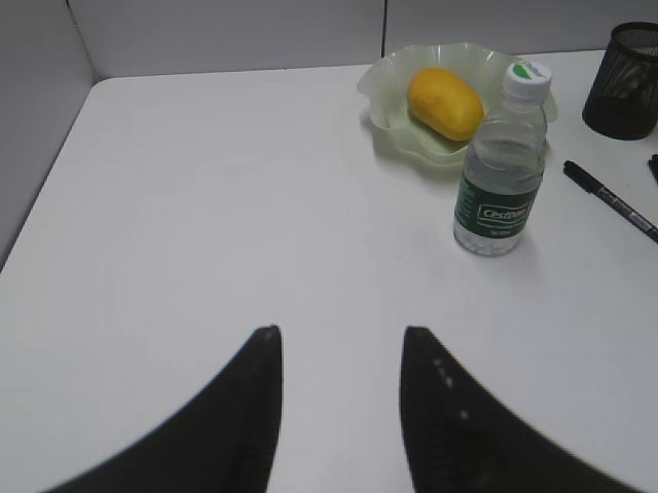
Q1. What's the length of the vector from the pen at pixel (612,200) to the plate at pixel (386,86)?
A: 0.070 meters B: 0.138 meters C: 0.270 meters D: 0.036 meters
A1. C

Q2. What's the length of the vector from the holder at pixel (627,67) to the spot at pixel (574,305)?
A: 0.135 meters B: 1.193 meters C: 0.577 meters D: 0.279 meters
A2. D

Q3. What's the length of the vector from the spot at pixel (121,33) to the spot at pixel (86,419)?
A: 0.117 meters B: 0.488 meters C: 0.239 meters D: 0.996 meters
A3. B

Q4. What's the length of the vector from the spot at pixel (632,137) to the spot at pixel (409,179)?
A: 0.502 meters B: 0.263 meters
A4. B

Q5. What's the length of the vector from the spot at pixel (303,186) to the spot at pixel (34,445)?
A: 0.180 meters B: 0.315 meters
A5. B

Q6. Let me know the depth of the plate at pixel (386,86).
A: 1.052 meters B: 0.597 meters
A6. B

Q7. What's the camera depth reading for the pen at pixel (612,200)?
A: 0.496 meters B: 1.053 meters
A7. A

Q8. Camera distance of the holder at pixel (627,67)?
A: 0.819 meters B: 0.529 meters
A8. B

